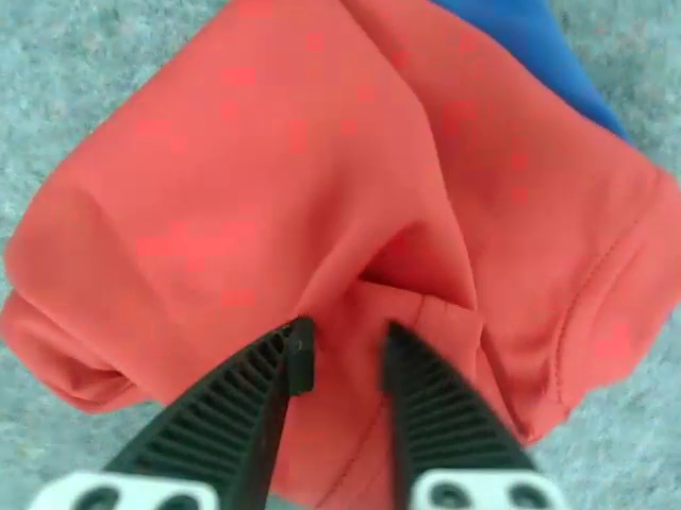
The camera sees the blue shirt seen at column 521, row 36 at a depth of 0.144 m.
The camera sees the red shirt seen at column 267, row 159 at a depth of 0.130 m.
The camera sees pixel column 53, row 149 at a depth of 0.172 m.
The camera sees pixel column 605, row 359 at a depth of 0.150 m.
The camera sees pixel column 372, row 201 at a depth of 0.128 m.
The camera sees pixel column 275, row 367 at a depth of 0.113 m.
